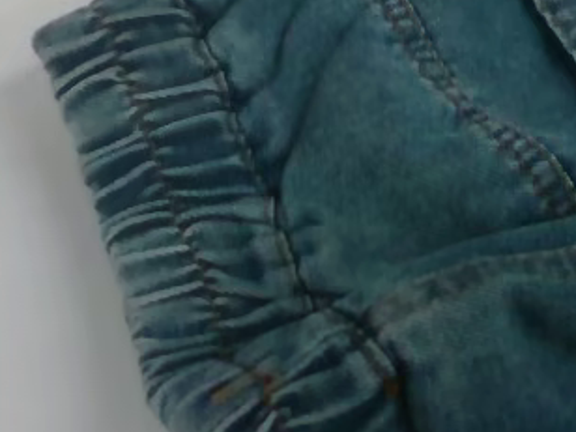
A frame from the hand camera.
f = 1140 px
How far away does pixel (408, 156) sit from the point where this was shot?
28 cm.
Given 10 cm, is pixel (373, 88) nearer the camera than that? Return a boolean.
False
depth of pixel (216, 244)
28 cm.
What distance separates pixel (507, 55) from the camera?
30 cm.
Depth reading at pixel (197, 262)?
28 cm.
